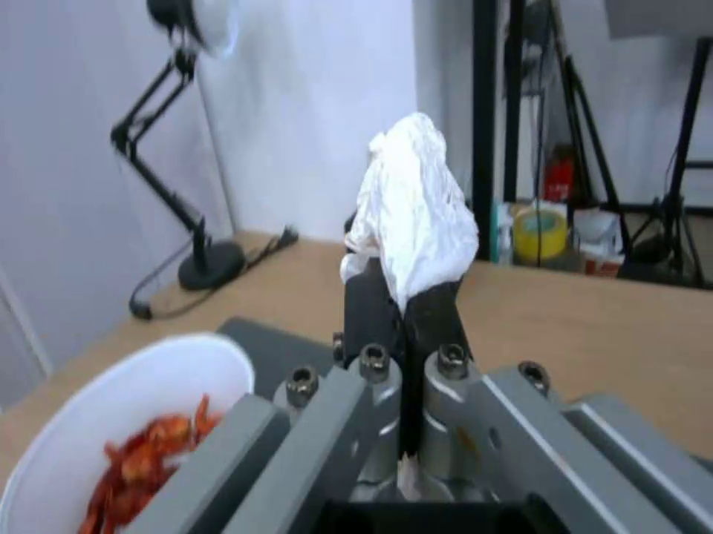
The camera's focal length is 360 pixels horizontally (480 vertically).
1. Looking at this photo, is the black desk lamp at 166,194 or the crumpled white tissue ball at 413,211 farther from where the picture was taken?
the black desk lamp
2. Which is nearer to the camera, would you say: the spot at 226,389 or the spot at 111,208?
the spot at 226,389
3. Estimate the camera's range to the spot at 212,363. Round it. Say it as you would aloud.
seventeen inches
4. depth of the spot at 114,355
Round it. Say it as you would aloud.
twenty-four inches
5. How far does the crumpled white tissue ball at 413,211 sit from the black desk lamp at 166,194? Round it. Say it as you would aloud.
thirty inches
